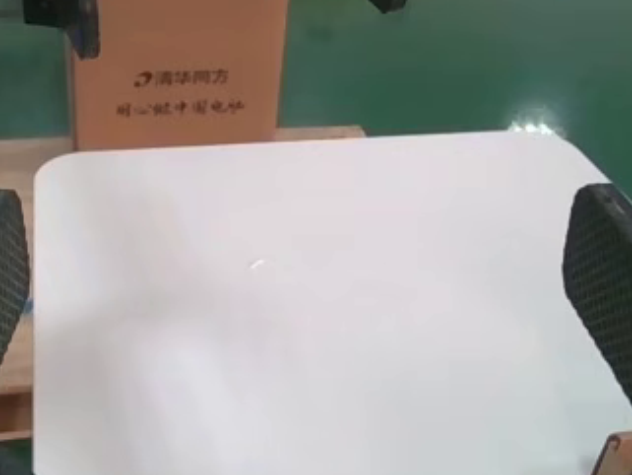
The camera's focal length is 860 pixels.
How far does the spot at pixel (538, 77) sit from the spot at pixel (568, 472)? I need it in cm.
242.1 cm.

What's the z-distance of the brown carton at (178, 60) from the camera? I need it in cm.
161.6 cm.

